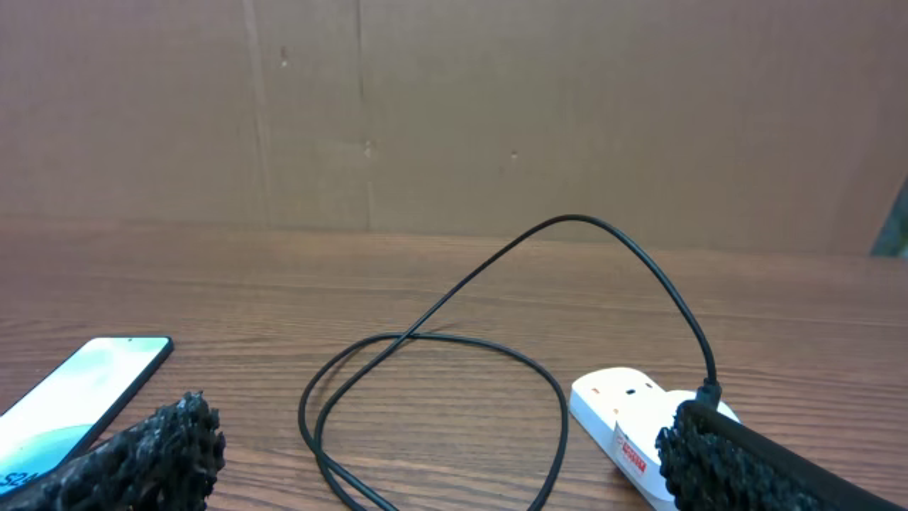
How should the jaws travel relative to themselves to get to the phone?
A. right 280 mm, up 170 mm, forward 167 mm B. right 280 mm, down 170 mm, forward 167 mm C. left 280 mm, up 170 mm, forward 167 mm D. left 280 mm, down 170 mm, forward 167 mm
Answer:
D
